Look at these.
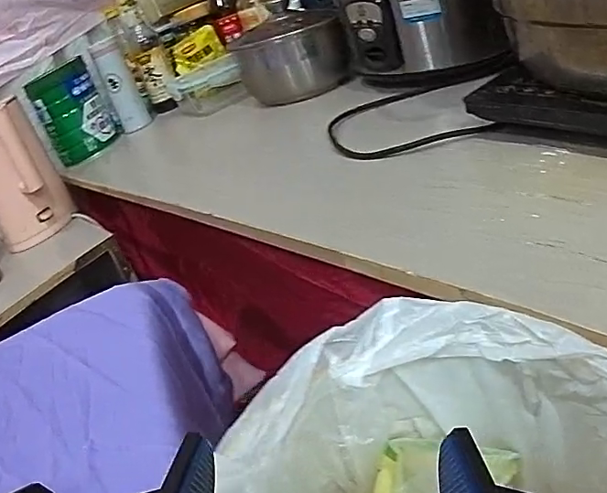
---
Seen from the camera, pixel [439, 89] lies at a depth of 27.7 in.
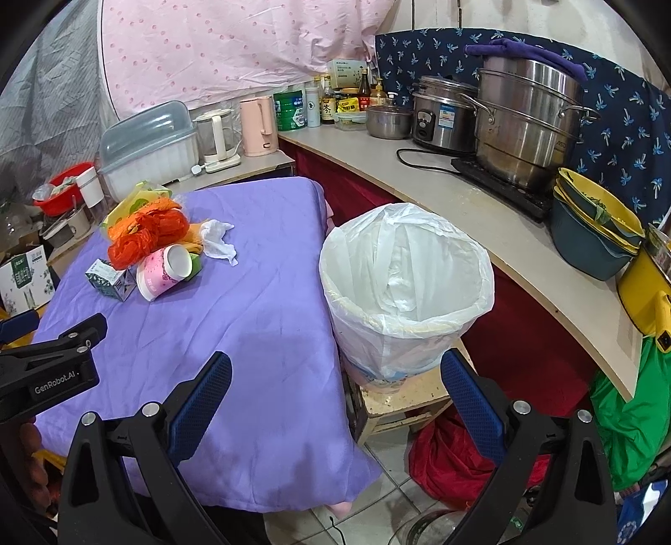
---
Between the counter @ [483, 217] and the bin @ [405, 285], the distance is 8.4 in.
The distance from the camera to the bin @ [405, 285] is 20.3 in.
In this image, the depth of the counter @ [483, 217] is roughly 17.5 in.
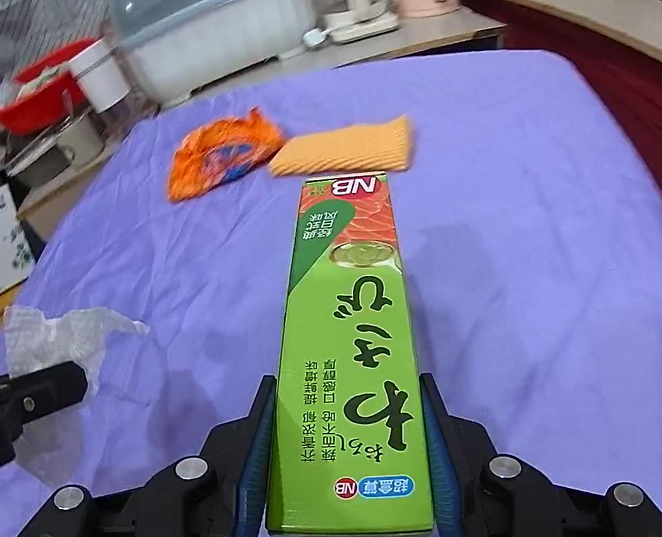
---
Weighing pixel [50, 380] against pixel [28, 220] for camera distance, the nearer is pixel [50, 380].
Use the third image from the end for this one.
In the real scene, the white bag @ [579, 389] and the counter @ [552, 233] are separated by 5.0 in, point to point.
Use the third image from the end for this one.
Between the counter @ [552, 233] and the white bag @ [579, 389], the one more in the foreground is the white bag.
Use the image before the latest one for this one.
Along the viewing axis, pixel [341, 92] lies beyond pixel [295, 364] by 28.7 in.
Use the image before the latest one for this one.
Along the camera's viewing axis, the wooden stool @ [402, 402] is 18.4 in out.
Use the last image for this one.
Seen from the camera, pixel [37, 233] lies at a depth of 30.7 in.
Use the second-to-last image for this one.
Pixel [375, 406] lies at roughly 18.3 in from the camera.
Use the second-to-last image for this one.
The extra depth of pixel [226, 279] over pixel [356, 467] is 6.2 in.
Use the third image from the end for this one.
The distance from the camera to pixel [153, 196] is 27.4 in.
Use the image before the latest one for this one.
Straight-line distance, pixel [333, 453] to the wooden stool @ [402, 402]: 11.3 in.
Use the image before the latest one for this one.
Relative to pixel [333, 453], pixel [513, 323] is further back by 8.5 in.
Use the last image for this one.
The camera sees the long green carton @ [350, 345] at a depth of 4.7 in.
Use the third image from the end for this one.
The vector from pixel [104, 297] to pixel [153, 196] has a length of 6.4 in.
